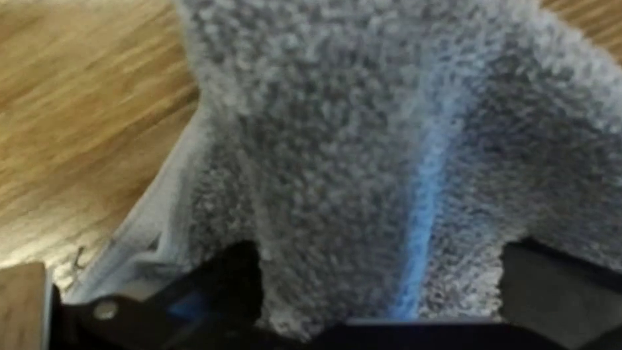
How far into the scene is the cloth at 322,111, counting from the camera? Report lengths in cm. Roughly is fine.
Roughly 11 cm.
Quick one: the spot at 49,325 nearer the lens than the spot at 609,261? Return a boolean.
True
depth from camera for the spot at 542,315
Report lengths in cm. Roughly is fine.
Roughly 12 cm.
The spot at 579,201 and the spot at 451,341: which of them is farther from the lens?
The spot at 579,201.
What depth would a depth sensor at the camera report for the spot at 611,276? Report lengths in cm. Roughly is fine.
Roughly 11 cm.
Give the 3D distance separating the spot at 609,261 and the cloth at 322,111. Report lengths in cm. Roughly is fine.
Roughly 9 cm.
